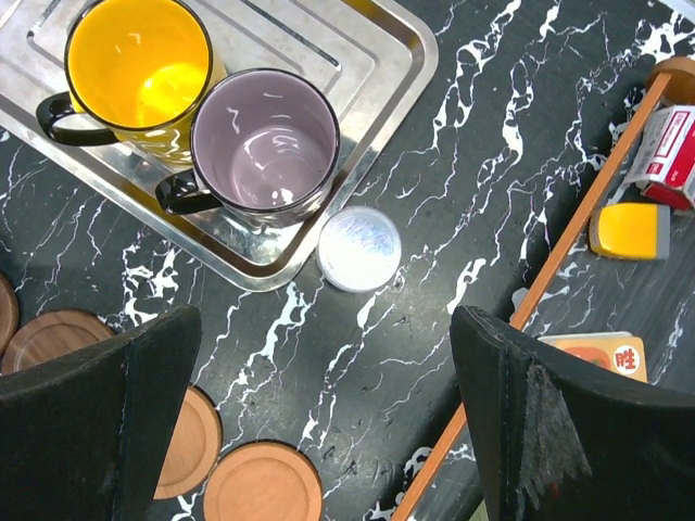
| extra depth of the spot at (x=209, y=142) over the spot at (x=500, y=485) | 6.5 in |
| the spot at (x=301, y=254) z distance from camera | 13.0 in |
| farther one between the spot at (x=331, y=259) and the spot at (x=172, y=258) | the spot at (x=172, y=258) |
